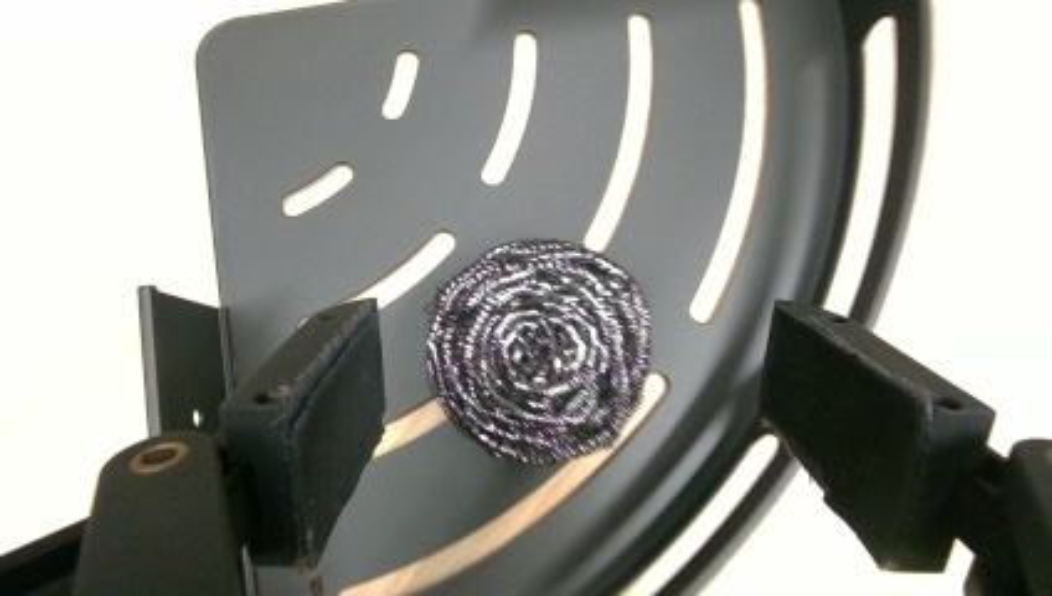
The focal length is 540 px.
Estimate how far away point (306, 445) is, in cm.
6.9
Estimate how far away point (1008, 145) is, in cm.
18.7
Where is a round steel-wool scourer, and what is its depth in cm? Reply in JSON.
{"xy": [539, 351], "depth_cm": 12.9}
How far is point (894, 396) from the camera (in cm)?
7.0
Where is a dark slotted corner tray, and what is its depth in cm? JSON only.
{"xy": [770, 150], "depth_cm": 18.4}
